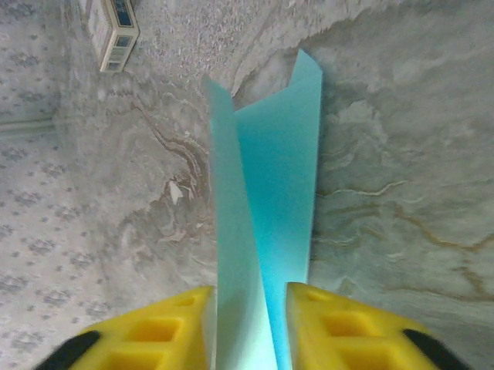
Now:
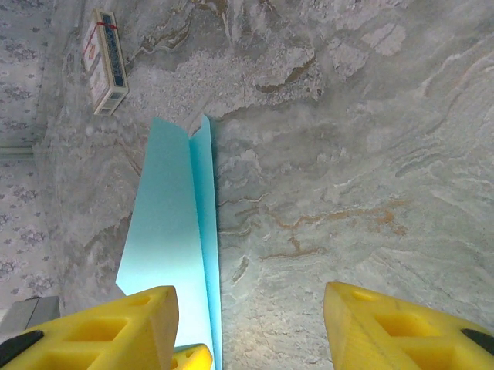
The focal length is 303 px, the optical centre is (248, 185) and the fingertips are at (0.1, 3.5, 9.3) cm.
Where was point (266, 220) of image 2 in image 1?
[397, 229]
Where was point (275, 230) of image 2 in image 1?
[419, 249]
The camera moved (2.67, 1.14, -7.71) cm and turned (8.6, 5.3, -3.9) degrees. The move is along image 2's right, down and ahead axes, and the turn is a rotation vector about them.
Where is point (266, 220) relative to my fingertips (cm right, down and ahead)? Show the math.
In image 1: (397, 229)
Lens distortion: small
With the camera's turn undone = (397, 229) rotated by (-8.6, -5.3, 3.9) degrees = (363, 283)
Shift in x = 363 − 266 = 97 px
Pixels from centre = 363 − 248 = 115 px
Depth = (focal length × move right − pixels from centre × move ahead) ÷ shift = (303 × 2.67 − 115 × (-7.71)) ÷ 97 = (809.01 − (-886.65)) ÷ 97 = 1695.66 ÷ 97 = 17.5 cm
Right of the camera = (x − centre x) × depth ÷ focal length = (266 − 248) × 17.5 ÷ 303 = 1.0 cm
Down from the camera = (y − centre y) × depth ÷ focal length = (220 − 185) × 17.5 ÷ 303 = 2.0 cm
Offset = (right, down, depth) − fingertips = (1.0, 2.0, 17.5) − (0.1, 3.5, 9.3) = (0.9, -1.5, 8.2) cm
Would closing now pinch that exact spot? no
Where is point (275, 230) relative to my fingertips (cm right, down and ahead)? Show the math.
In image 1: (419, 249)
Lens distortion: small
With the camera's turn undone = (419, 249) rotated by (-8.6, -5.3, 3.9) degrees = (384, 305)
Shift in x = 384 − 275 = 109 px
Pixels from centre = 384 − 248 = 136 px
Depth = (focal length × move right − pixels from centre × move ahead) ÷ shift = (303 × 2.67 − 136 × (-7.71)) ÷ 109 = (809.01 − (-1048.56)) ÷ 109 = 1857.57 ÷ 109 = 17.0 cm
Right of the camera = (x − centre x) × depth ÷ focal length = (275 − 248) × 17.0 ÷ 303 = 1.5 cm
Down from the camera = (y − centre y) × depth ÷ focal length = (230 − 185) × 17.0 ÷ 303 = 2.5 cm
Offset = (right, down, depth) − fingertips = (1.5, 2.5, 17.0) − (0.1, 3.5, 9.3) = (1.4, -1.0, 7.7) cm
Would closing now pinch that exact spot? no
